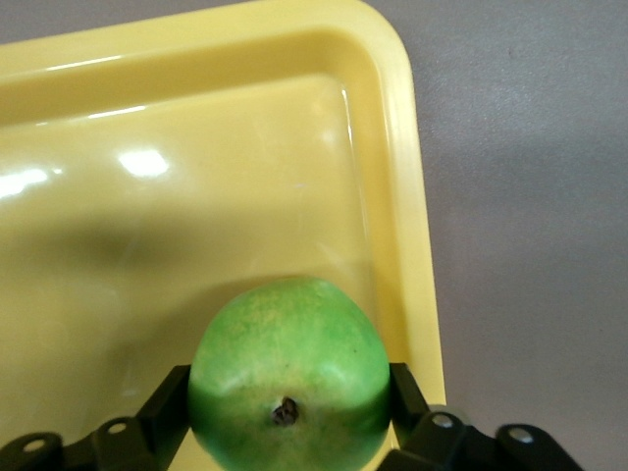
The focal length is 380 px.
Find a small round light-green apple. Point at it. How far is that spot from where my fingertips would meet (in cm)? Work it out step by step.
Where the fingertips would meet: at (291, 375), depth: about 16.4 cm
Small round light-green apple: at (287, 388), depth: about 12.2 cm
Forward = object depth - fingertip depth = 12.2 - 16.4 = -4.2 cm
Right of the fingertips: about 0.1 cm
Down from the fingertips: about -1.1 cm
Distance = sqrt(forward^2 + right^2 + down^2) = sqrt((-4.2)^2 + 0.1^2 + (-1.1)^2) = 4.3 cm
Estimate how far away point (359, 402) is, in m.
0.125
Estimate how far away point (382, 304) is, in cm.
18.5
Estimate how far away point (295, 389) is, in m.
0.122
